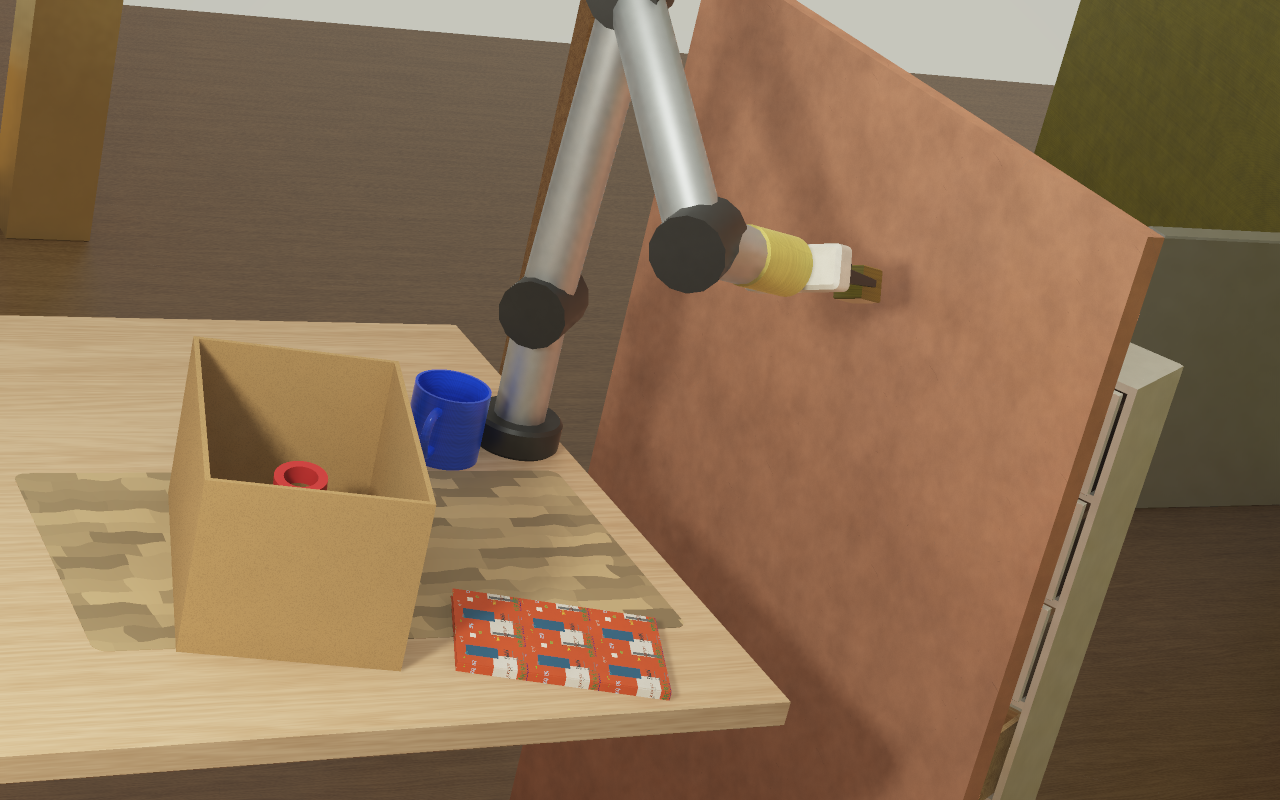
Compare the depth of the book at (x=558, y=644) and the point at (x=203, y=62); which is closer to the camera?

The book at (x=558, y=644)

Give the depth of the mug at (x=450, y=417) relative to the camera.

Around 2.49 m

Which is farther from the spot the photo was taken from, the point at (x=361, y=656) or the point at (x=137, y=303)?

The point at (x=137, y=303)

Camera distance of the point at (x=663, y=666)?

Around 2.22 m

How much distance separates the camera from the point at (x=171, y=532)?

Around 2.25 m

